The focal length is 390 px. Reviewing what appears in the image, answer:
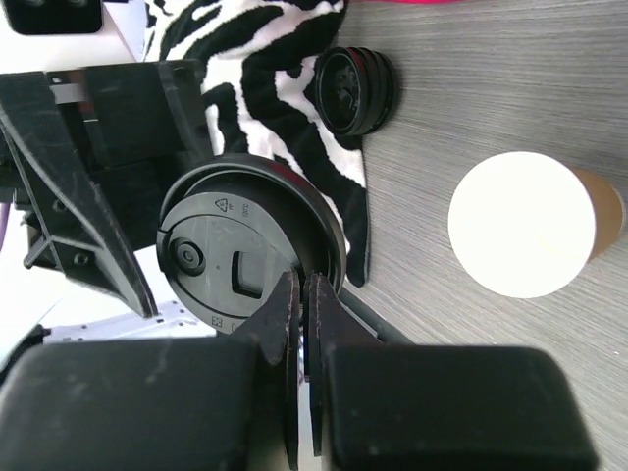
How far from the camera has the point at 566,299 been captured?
0.294 meters

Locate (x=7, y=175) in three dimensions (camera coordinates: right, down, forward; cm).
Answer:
(-19.0, -3.7, 23.4)

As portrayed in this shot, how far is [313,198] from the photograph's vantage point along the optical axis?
5.98 inches

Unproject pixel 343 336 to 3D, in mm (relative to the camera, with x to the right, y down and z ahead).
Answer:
(6, 22, 85)

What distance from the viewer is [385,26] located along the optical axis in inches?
16.50

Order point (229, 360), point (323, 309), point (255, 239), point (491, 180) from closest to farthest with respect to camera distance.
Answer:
point (229, 360) < point (323, 309) < point (255, 239) < point (491, 180)

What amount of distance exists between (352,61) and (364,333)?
34.8 cm

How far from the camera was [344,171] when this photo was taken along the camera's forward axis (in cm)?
46.9

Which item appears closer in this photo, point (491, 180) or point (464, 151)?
point (491, 180)

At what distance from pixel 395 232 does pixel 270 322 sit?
0.359 m

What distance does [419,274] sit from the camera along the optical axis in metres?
0.413

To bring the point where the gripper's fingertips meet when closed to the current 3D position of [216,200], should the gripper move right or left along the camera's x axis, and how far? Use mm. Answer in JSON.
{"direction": "left", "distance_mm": 35}

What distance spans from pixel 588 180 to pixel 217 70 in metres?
0.384

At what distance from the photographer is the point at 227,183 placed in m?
0.151

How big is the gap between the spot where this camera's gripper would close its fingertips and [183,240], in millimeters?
58

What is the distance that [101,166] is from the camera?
19.9 cm

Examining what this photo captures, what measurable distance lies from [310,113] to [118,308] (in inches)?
13.98

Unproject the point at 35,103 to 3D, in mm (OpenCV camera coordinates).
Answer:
(-125, -59, 169)

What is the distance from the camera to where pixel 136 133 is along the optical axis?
0.662ft

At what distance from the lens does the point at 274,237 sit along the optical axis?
0.479 feet

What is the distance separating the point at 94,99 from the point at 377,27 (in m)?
0.341

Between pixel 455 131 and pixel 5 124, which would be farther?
pixel 455 131

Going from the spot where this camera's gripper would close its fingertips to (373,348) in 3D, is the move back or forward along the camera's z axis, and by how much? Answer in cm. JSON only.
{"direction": "back", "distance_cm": 11.0}

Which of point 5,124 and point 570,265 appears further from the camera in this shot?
point 570,265

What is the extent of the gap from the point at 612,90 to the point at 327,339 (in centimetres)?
29.2

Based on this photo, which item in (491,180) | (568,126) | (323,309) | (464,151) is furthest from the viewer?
(464,151)

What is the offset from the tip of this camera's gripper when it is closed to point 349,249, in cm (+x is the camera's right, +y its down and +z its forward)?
(4.5, 0.0, 33.1)
